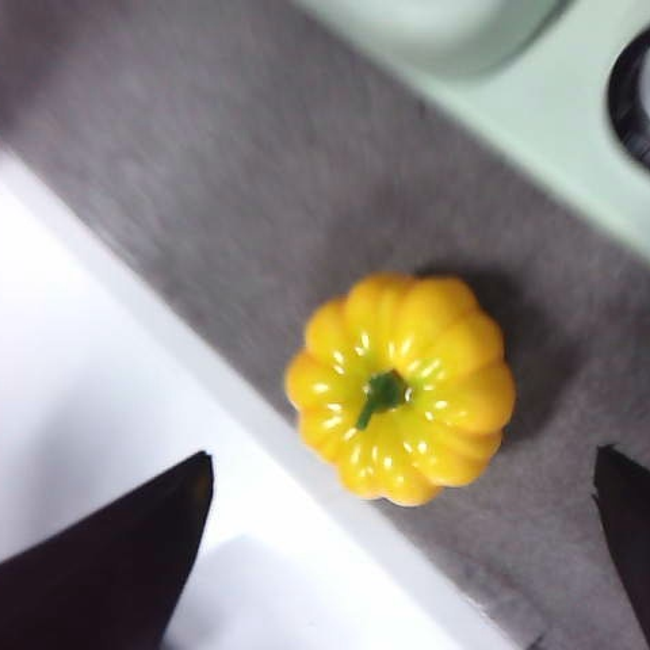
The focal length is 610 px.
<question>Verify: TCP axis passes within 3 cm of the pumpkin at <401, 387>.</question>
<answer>Yes.</answer>
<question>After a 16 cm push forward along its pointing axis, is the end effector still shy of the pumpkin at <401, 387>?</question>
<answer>No.</answer>
